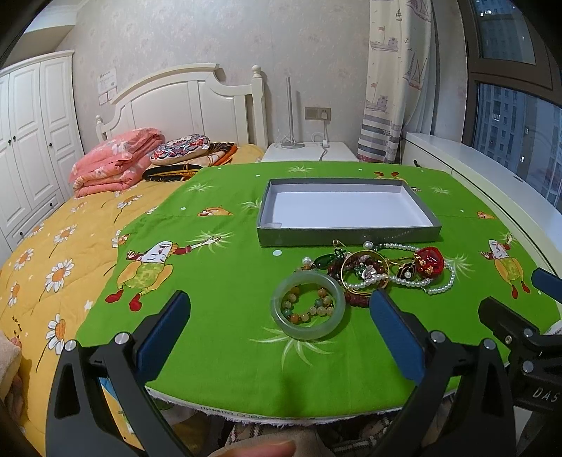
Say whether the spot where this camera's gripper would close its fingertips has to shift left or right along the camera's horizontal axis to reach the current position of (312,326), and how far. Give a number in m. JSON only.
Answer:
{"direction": "right", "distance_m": 0.031}

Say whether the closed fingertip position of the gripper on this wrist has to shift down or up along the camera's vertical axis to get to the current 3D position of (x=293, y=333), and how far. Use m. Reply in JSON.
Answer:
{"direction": "down", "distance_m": 0.065}

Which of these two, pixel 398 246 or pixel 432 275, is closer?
pixel 432 275

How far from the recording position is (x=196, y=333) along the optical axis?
20.7 centimetres

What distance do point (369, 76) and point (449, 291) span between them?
3.995ft

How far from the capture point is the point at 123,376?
0.044 metres

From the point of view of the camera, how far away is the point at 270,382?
16.3 cm

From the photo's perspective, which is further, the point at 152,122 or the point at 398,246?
the point at 152,122

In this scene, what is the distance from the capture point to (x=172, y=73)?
3.557ft

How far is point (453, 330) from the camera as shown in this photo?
171 millimetres

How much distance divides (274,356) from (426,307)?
0.184 m

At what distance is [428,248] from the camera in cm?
25.9

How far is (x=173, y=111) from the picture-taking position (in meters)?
1.270

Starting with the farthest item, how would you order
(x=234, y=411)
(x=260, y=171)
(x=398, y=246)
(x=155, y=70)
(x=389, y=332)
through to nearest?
(x=155, y=70) → (x=260, y=171) → (x=398, y=246) → (x=234, y=411) → (x=389, y=332)

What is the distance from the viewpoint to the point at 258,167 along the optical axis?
59.0 centimetres

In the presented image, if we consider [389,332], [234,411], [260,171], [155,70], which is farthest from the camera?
[155,70]

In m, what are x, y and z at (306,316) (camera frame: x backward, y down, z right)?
(-0.215, 0.090, 0.027)

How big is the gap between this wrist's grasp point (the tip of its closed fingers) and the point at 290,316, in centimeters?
10.3

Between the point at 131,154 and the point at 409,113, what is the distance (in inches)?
59.93

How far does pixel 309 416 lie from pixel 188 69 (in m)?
1.706

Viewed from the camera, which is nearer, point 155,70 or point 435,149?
point 435,149

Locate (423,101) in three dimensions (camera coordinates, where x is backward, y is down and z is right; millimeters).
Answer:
(-717, -610, 670)

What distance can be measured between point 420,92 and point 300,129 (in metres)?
0.848

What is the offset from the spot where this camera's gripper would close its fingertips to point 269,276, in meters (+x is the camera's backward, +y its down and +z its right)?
(-0.141, 0.023, -0.014)

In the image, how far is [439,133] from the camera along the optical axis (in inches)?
32.17

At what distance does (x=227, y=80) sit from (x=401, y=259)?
149.4 cm

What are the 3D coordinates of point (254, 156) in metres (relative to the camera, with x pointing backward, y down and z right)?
(-1.221, -0.440, -0.153)
